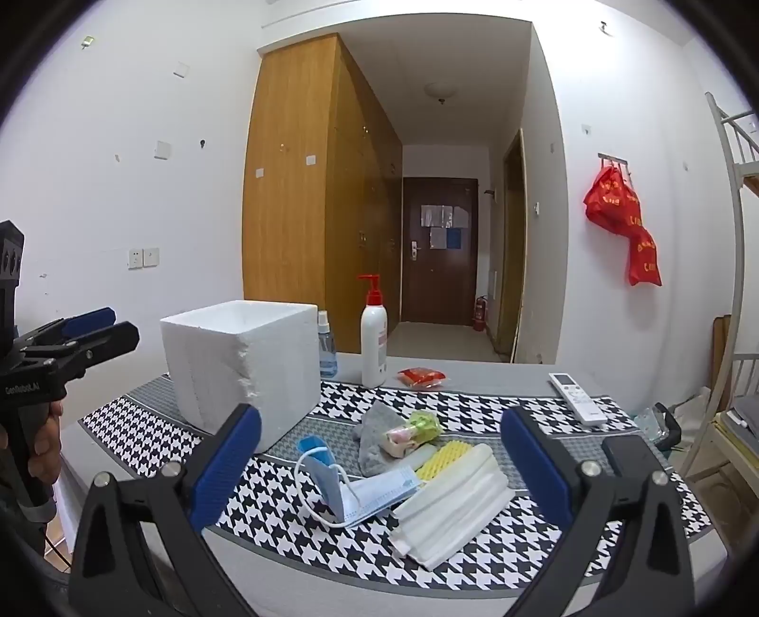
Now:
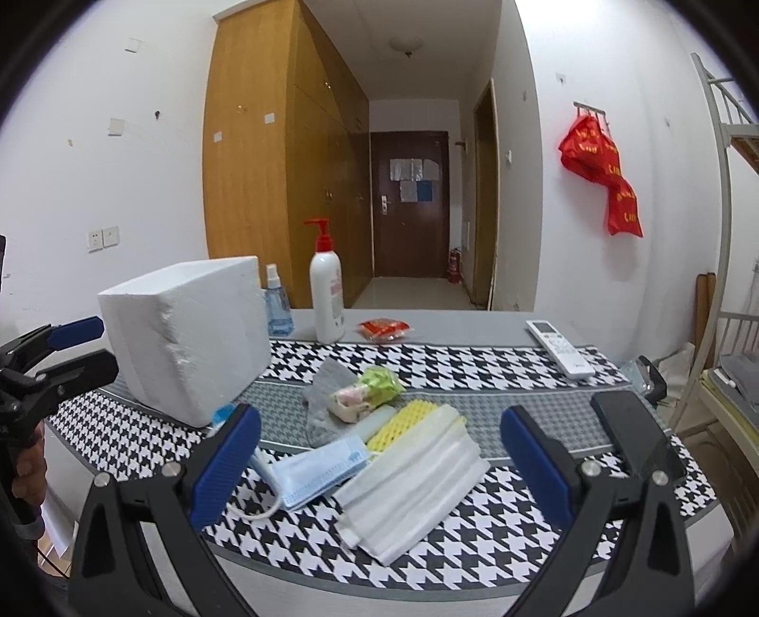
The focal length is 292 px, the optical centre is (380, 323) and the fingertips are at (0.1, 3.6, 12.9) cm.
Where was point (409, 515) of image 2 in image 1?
[451, 530]
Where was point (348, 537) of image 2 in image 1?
[401, 547]
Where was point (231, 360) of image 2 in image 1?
[289, 397]
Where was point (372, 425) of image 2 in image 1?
[417, 460]
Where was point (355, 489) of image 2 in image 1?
[410, 508]
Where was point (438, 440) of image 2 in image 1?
[476, 471]
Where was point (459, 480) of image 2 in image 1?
[490, 504]
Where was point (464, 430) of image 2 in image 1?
[496, 465]
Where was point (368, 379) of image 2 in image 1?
[416, 421]
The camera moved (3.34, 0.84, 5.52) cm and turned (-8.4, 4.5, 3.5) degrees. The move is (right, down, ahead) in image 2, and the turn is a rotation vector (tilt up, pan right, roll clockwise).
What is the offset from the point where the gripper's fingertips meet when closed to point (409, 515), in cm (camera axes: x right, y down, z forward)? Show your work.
Match in image 1: (451, 530)
Lens distortion: too large to triangulate
Estimated depth ≈ 17.2 cm
Right of the camera ≈ 2.1 cm
Down from the camera ≈ 13.5 cm
From the fingertips = (right, down, depth) - fingertips = (2.1, 13.5, 17.2) - (0.1, 3.6, 12.9) = (2.0, 9.9, 4.3) cm
Would the fingertips close on that exact spot? no
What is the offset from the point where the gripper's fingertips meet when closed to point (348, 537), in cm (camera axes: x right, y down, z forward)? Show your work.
Match in image 1: (401, 547)
Lens distortion: too large to triangulate
Estimated depth ≈ 15.7 cm
Right of the camera ≈ -2.1 cm
Down from the camera ≈ 14.5 cm
From the fingertips = (right, down, depth) - fingertips = (-2.1, 14.5, 15.7) - (0.1, 3.6, 12.9) = (-2.2, 10.9, 2.8) cm
Would the fingertips close on that exact spot? no
